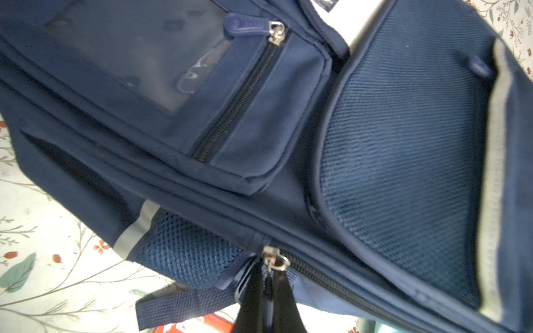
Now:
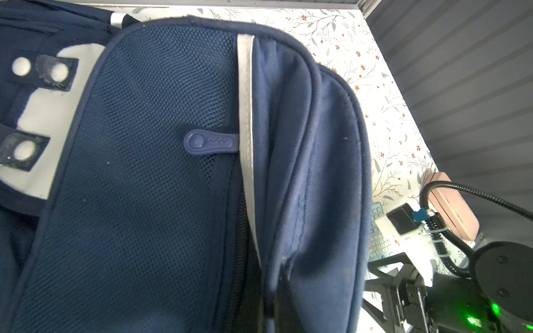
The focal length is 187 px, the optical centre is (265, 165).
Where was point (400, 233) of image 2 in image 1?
out of view
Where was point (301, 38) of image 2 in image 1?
[482, 6]
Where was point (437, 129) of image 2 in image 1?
out of view
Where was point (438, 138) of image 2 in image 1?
out of view
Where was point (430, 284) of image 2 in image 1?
out of view
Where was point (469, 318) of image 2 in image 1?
out of view
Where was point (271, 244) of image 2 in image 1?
moved
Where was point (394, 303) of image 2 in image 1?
out of view
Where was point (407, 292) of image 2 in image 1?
out of view
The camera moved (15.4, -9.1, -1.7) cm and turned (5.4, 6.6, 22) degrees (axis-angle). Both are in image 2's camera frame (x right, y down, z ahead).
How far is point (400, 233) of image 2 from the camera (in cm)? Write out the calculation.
Match in image 1: out of view, so can't triangulate
Depth by eye ≈ 24.7 cm
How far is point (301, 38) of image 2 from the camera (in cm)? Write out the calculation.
Match in image 1: (482, 6)
Lens distortion: small, but non-square pixels can throw off triangulation
Depth by eye ≈ 43.9 cm
